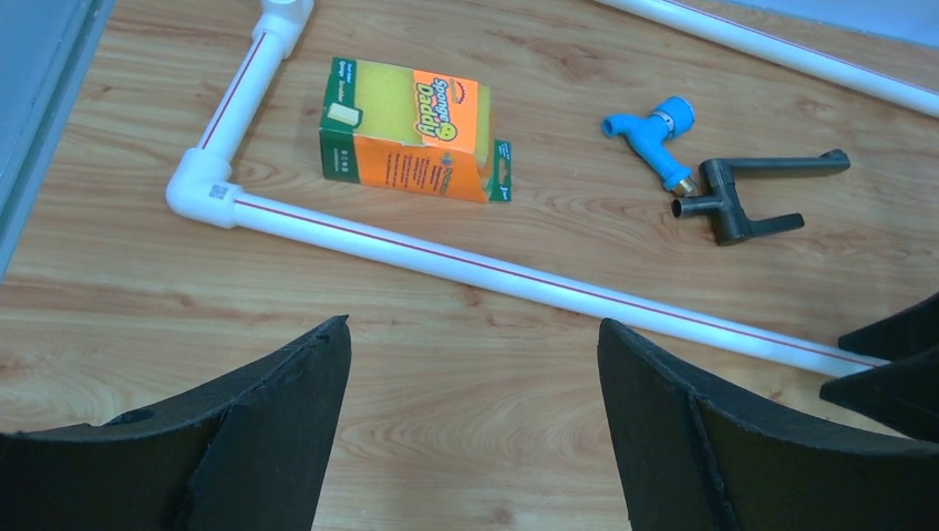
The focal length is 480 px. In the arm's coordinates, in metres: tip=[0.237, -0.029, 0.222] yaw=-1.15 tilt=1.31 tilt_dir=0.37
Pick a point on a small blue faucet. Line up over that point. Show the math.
Small blue faucet: pixel (647, 132)
Spot straight below the gripper: (414, 412)
Error right in the picture ≈ 0.207 m
Error up in the picture ≈ 0.270 m
Picture right, in the arm's axes = (cos(yaw), sin(yaw)) = (cos(-1.15), sin(-1.15)) = (0.408, -0.913)
Picture up, in the arm's axes = (-sin(yaw), cos(yaw)) = (0.913, 0.408)
Move = error right × picture right + error up × picture up = 0.207 × (0.408, -0.913) + 0.270 × (0.913, 0.408) = (0.331, -0.079) m
Target = tip + move = (0.237, -0.029) + (0.331, -0.079) = (0.568, -0.108) m
Length of the move = √(0.331² + (-0.079)²) = 0.340 m
Lined up to begin with (within 0.02 m)? 0.340 ≥ 0.02, so no
